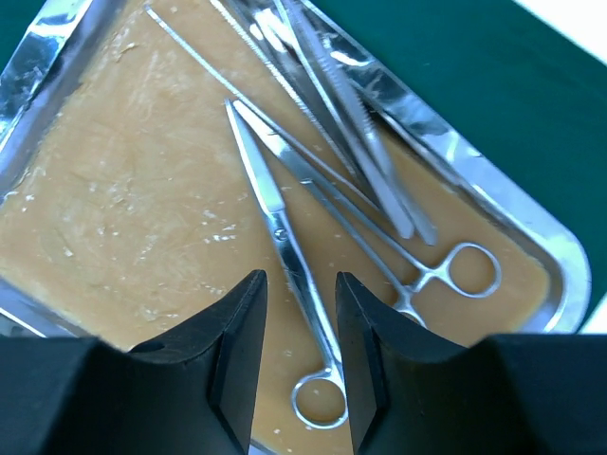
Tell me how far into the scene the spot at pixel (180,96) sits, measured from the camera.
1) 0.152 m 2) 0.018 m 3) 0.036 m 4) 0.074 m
1
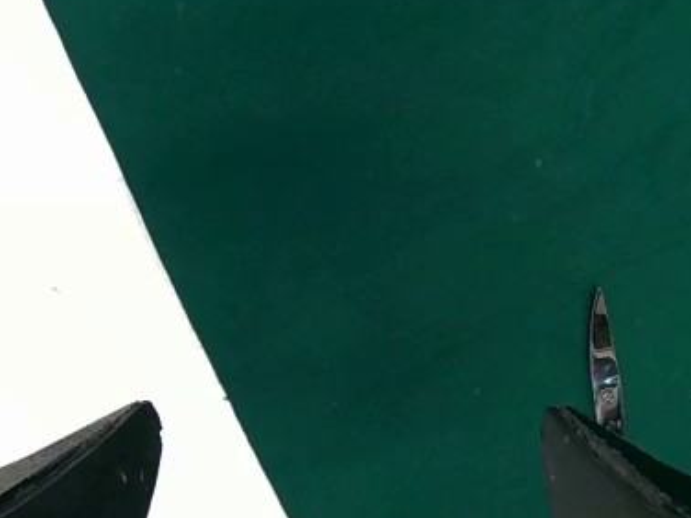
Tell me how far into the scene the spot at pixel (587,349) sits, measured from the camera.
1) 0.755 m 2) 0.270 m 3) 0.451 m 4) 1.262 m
2
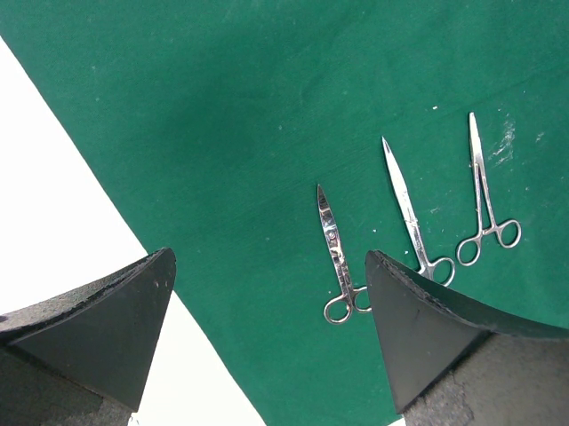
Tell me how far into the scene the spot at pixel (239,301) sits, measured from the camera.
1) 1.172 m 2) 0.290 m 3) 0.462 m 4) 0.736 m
2
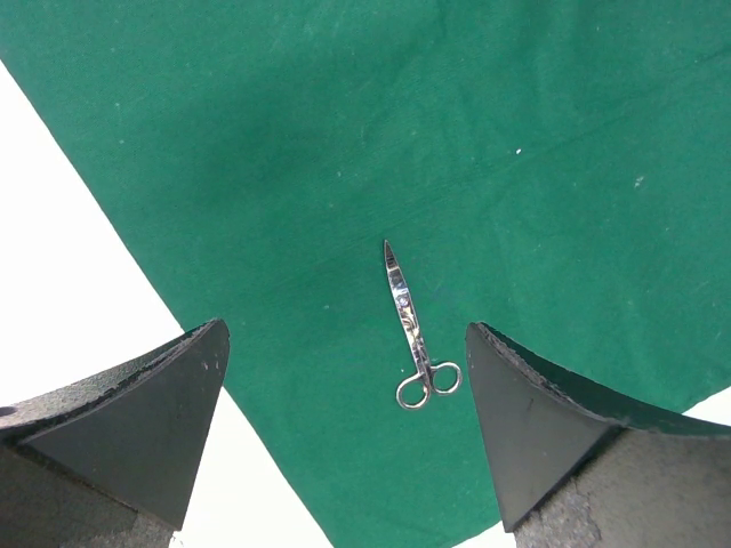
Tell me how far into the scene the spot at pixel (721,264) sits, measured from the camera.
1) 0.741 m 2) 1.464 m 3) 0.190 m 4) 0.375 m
4
